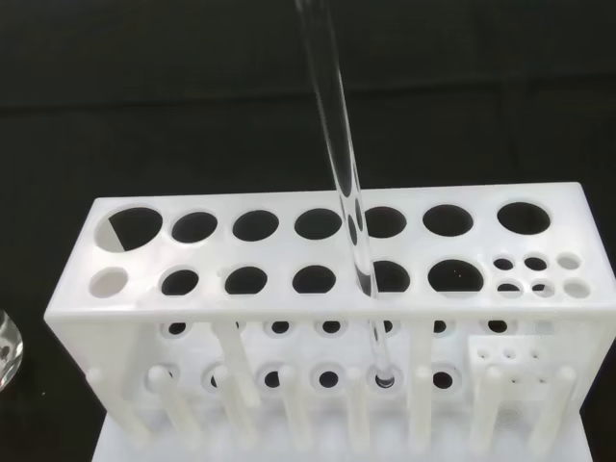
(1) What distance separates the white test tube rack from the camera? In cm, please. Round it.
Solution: The white test tube rack lies at roughly 24 centimetres from the camera.
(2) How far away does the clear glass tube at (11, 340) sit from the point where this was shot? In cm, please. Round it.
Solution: Looking through the camera, the clear glass tube at (11, 340) is about 33 centimetres away.
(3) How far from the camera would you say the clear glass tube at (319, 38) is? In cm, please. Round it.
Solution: The camera's distance to the clear glass tube at (319, 38) comes out to 15 centimetres.
